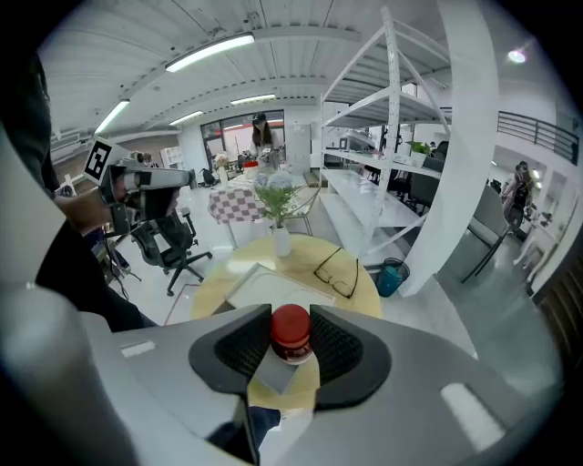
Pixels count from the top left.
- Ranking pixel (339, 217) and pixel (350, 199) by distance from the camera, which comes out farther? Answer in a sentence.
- Of pixel (339, 217) and pixel (350, 199), the one sitting further away is pixel (339, 217).
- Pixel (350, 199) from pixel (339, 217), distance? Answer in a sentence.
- A string stretched from pixel (350, 199) to pixel (339, 217) would measure 0.613m.
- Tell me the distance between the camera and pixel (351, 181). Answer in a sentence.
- The estimated depth of pixel (351, 181) from the camera is 1.768m.
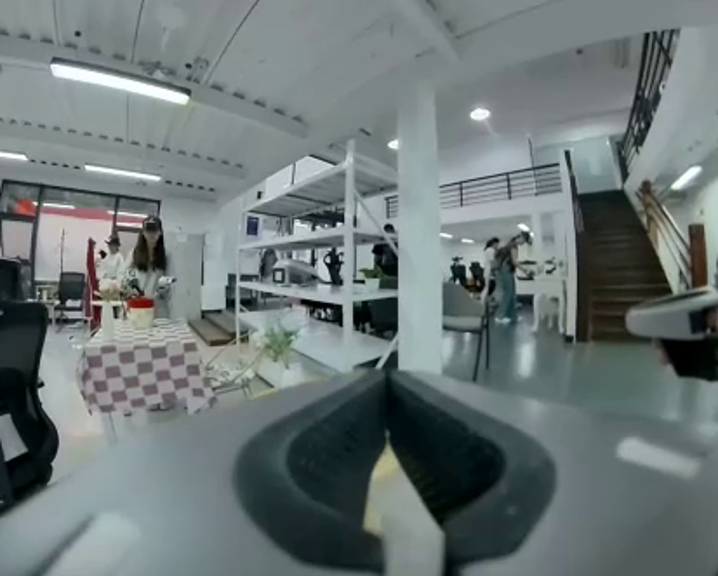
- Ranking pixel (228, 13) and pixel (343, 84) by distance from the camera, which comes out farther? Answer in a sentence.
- Of pixel (228, 13) and pixel (343, 84), the one sitting further away is pixel (343, 84).
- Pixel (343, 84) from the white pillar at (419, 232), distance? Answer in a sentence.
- A string stretched from pixel (343, 84) to the white pillar at (419, 232) would measure 1.637m.
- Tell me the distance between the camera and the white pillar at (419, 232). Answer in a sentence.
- The estimated depth of the white pillar at (419, 232) from the camera is 1.720m.
